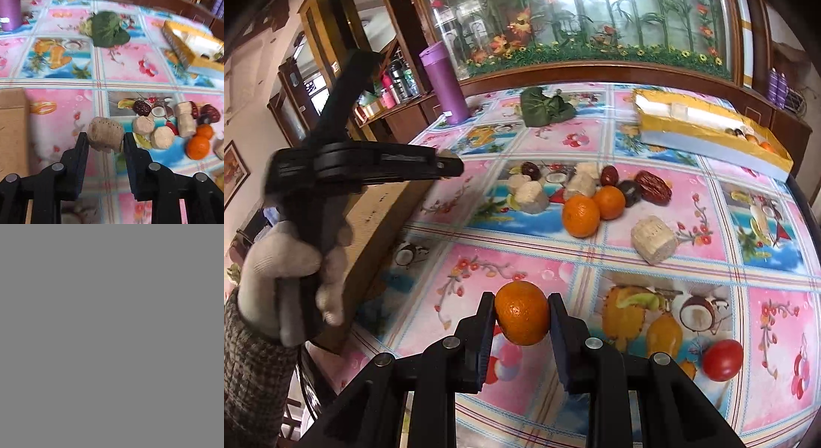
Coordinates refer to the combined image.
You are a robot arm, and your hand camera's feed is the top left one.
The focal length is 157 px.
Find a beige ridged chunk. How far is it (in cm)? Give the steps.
Position in the image: (105, 136)
Opposite edges: (86, 132), (123, 137)
Size in pixels = √((123 − 86)² + (137 − 132)²) = 37 px
Real size ≈ 2.9 cm
Depth = focal length × real size / size in pixels = 157 × 2.9 / 37 = 12.3 cm
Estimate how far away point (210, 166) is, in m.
0.189
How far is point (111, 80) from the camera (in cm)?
26.0
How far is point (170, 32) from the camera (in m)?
0.363
